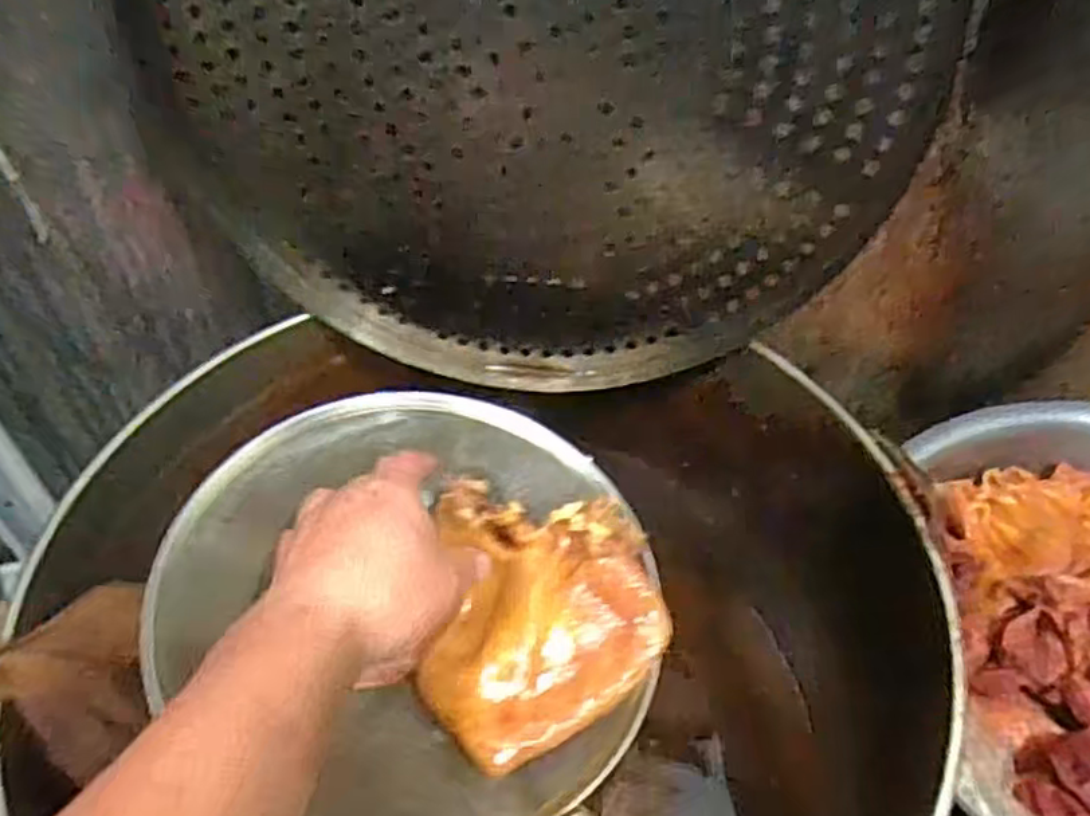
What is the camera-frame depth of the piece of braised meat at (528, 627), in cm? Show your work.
Edge pixels: (485, 484), (485, 774)
Physical size parallel to the image plane ≈ 16.3 cm
Size in pixels = 774 − 484 = 290 px
Focal length ≈ 880 px
Distance from the camera = focal length × physical size ÷ size in pixels = 880 × 16.3 ÷ 290 = 49.5 cm
